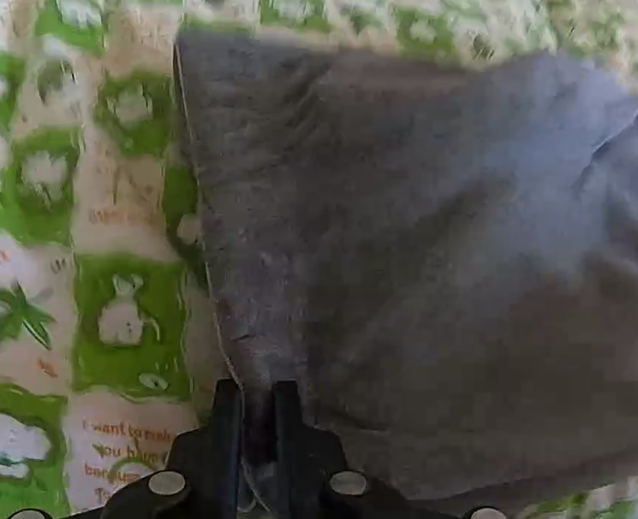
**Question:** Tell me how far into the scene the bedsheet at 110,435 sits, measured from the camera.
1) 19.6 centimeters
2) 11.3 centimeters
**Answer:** 2)

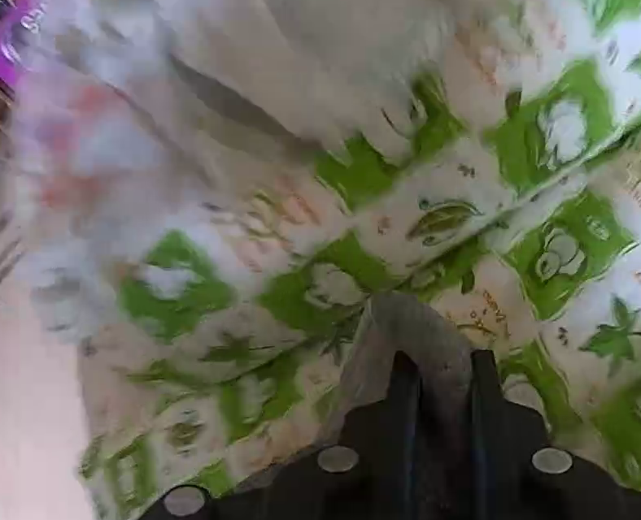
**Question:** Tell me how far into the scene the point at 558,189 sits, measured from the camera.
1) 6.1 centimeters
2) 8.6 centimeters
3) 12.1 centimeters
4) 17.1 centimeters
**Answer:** 4)

